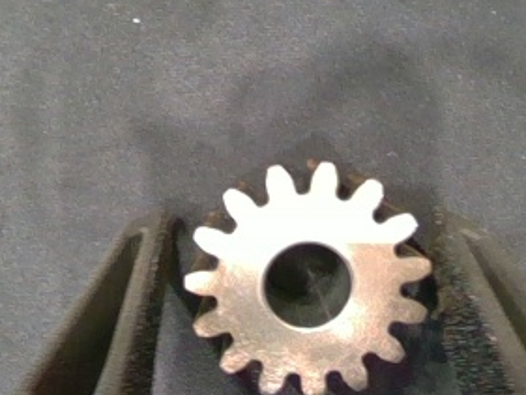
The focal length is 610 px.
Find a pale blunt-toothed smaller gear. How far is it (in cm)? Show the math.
Pixel: (309, 218)
Edge pixels: (298, 376), (317, 167)
Size in the image = sqrt((317 - 298)^2 + (376 - 167)^2) = 210 px
True size ≈ 3.6 cm
Depth = focal length * true size / size in the image = 610 * 3.6 / 210 = 10.5 cm
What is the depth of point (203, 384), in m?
0.136
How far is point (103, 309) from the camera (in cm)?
9.8
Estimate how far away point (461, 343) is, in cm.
10.2
